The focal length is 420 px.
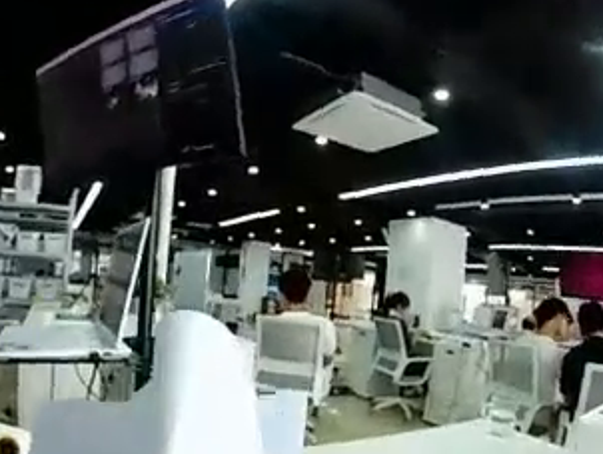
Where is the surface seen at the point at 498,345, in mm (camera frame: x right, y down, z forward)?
(1428, 723, 2677)

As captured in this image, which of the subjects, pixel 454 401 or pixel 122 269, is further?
pixel 454 401

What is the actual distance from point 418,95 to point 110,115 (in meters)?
3.06

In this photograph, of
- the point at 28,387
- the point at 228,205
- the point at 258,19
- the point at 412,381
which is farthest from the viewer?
the point at 228,205

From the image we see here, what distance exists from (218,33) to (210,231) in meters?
4.74

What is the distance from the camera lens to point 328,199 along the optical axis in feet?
18.61

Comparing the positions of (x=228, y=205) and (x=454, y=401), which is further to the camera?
(x=228, y=205)

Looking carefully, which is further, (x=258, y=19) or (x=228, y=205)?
(x=228, y=205)

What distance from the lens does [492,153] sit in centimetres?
411.9

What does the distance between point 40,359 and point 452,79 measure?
3.33 m

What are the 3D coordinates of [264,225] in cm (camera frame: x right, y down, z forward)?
(-47.1, -2.5, 542.4)

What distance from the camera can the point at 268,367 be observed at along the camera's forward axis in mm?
2508

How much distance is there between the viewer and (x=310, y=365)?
8.082 feet

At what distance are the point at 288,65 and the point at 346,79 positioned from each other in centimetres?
45.5

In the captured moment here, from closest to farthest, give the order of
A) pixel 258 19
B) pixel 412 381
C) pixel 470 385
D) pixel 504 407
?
pixel 504 407 → pixel 258 19 → pixel 470 385 → pixel 412 381

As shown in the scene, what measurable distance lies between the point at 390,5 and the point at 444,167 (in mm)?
2589

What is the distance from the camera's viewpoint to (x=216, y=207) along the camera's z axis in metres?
5.23

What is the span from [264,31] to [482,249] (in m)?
4.91

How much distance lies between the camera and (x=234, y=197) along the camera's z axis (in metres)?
5.26

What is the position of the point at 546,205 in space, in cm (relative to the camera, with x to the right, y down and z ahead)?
(334.4, -49.3, 504.8)

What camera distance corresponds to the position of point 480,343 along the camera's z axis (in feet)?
9.92

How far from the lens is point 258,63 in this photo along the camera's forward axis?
3160mm

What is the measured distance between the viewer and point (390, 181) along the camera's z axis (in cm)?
522.1
